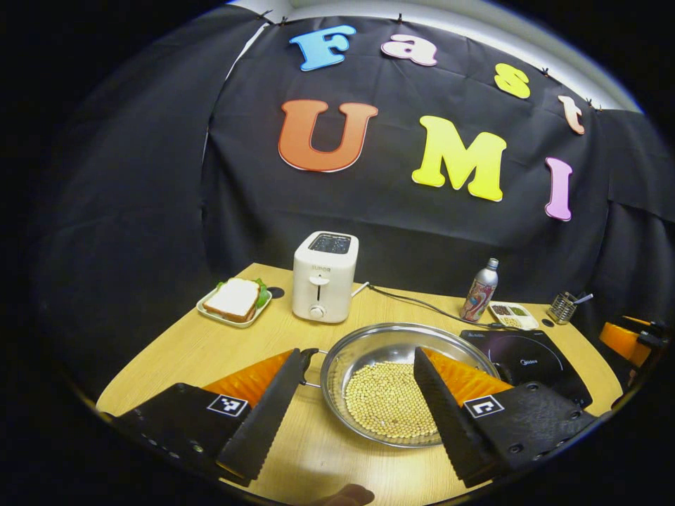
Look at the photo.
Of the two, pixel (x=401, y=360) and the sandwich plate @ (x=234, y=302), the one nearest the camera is pixel (x=401, y=360).
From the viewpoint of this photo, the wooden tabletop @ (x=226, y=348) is thirteen inches away.
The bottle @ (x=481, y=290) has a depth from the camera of seventeen inches.
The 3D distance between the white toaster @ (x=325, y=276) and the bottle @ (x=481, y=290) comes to fourteen inches.
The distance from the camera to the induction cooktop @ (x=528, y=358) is eleven inches.
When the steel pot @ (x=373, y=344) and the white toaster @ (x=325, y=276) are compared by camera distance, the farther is the white toaster.
